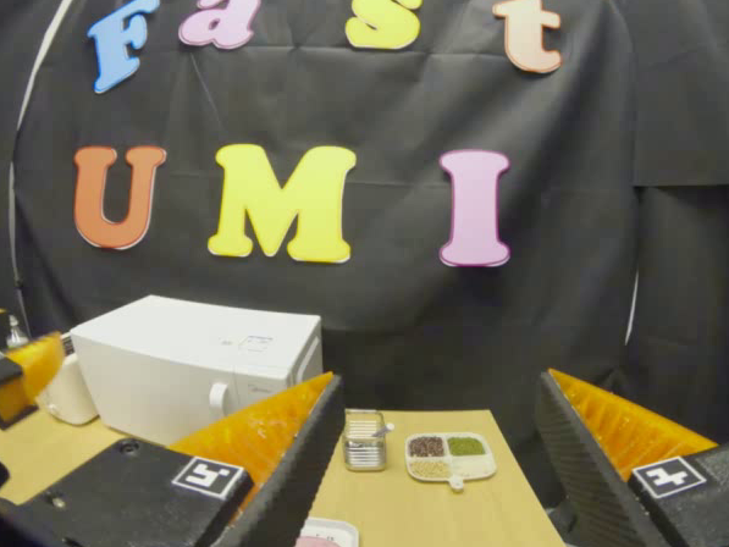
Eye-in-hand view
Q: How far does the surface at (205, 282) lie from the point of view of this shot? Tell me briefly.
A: Close to 37.3 inches.
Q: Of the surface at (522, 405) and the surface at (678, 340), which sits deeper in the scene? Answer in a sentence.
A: The surface at (522, 405) is farther.
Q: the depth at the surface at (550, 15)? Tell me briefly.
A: Close to 31.8 inches.
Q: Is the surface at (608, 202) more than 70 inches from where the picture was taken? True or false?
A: False.
